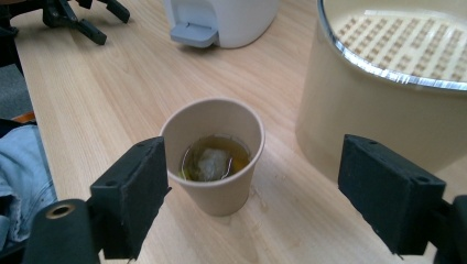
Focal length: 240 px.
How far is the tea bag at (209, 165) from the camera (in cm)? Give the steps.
Physical span ≈ 2.6 cm
Edges: (197, 165), (229, 165)
Span in the image = 229 − 197 = 32 px
Distance from the camera = focal length × physical span ÷ span in the image = 240 × 2.6 ÷ 32 = 19.5 cm
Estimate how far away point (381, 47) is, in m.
0.184
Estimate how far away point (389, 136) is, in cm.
15.8
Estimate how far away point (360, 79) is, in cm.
13.9
